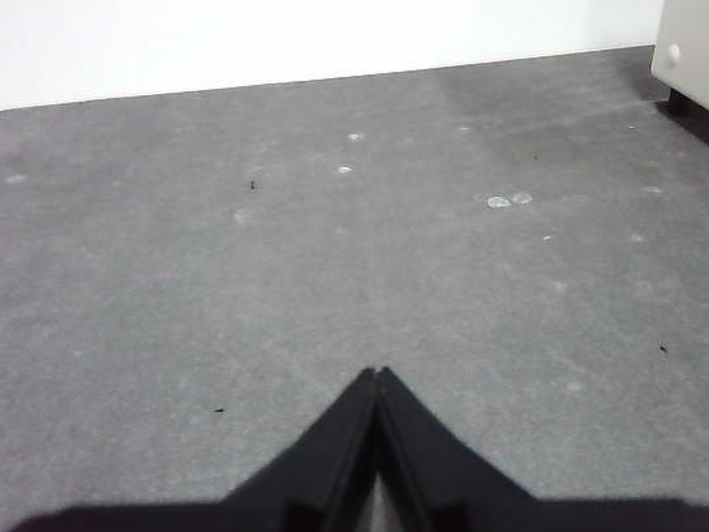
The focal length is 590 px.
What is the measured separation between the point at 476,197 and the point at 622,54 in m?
0.40

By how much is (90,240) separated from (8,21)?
367 mm

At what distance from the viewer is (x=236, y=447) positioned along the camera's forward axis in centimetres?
26.2

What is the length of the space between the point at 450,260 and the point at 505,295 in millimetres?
48

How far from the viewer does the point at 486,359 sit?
0.29 meters

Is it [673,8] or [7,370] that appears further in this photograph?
[673,8]

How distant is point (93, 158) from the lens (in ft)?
1.82

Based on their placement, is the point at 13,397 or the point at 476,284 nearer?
the point at 13,397

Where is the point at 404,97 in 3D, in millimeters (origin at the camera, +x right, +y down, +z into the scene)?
(54, -181, 633)

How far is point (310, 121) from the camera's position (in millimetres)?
593

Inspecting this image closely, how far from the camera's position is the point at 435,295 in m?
0.34

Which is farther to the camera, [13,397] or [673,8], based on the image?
[673,8]

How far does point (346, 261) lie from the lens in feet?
1.24

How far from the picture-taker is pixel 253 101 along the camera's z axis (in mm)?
661

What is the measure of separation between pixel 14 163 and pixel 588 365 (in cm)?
52.3

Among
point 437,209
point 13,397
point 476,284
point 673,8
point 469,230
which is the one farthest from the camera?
point 673,8

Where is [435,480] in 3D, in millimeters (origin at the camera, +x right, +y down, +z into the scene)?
(11, 30, 83)

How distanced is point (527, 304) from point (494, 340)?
3.8 cm

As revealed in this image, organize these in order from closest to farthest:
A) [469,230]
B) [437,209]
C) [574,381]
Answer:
[574,381] → [469,230] → [437,209]

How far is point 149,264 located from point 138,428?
144 millimetres

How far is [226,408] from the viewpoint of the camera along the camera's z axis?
28.2 centimetres

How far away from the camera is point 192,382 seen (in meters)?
0.30

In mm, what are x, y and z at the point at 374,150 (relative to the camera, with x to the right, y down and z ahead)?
(18, -102, 523)
